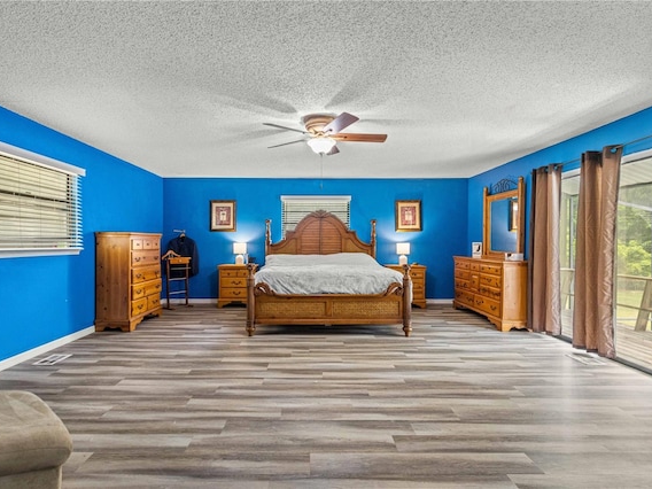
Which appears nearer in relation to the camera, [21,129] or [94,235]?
[21,129]

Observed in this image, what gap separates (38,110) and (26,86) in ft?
2.26

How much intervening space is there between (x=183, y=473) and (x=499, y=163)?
6209mm

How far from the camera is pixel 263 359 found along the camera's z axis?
401cm

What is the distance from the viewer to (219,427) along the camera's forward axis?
2.53 m

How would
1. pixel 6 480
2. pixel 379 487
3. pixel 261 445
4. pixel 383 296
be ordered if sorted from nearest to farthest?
pixel 6 480
pixel 379 487
pixel 261 445
pixel 383 296

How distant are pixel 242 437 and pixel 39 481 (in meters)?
1.19

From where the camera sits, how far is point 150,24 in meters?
2.20

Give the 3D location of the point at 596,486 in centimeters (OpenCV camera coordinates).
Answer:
(138, 124, 201)

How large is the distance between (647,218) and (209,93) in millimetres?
6529

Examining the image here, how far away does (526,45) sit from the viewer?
2492 mm

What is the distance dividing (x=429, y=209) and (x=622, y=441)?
5609 mm

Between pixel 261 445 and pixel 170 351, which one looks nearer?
pixel 261 445

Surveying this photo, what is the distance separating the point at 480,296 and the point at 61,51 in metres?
5.95

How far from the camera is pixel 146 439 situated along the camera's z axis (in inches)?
92.9

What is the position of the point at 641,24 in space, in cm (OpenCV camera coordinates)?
(181, -127, 227)

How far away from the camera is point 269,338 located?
495 cm

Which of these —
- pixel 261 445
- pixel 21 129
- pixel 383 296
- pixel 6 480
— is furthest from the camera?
pixel 383 296

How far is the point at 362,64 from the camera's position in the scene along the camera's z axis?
2751 millimetres

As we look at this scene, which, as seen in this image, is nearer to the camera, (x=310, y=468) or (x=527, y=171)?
(x=310, y=468)

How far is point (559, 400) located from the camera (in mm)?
3084

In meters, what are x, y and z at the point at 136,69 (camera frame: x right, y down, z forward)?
(-1.39, -1.28, 2.75)

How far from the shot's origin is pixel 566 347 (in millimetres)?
4670
